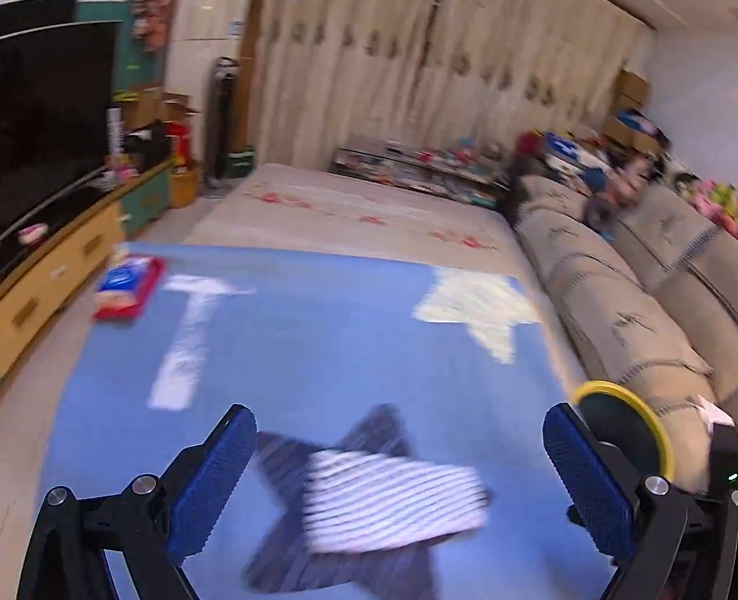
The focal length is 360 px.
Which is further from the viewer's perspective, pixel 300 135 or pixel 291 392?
pixel 300 135

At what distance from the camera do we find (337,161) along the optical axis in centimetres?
246.7

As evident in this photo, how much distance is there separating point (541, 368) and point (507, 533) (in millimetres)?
239

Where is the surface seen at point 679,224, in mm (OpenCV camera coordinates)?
(1671, -435, 1355)

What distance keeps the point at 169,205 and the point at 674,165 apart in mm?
3222

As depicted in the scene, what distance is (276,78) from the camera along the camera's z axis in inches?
90.28

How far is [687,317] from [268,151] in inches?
118.29

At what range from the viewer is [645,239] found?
5.135ft

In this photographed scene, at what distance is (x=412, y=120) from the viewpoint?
8.478ft

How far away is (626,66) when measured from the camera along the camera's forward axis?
1837 millimetres

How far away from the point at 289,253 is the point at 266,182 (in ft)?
6.01

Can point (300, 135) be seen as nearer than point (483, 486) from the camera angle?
No

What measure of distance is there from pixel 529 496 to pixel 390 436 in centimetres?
15.2

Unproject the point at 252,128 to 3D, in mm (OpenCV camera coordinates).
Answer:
(-949, -1371, 2510)

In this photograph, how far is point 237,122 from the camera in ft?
7.52

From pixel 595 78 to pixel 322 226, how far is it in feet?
8.13

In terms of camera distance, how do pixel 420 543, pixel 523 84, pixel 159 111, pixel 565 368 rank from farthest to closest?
pixel 523 84
pixel 159 111
pixel 565 368
pixel 420 543

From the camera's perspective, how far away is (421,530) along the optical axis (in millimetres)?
242

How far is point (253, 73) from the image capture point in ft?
7.39

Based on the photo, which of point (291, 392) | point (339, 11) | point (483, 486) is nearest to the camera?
point (483, 486)

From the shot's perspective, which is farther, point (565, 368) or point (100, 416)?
point (565, 368)

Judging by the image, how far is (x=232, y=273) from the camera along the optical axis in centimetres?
45.6

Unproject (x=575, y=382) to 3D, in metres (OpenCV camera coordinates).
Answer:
(0.776, 0.310, 1.159)
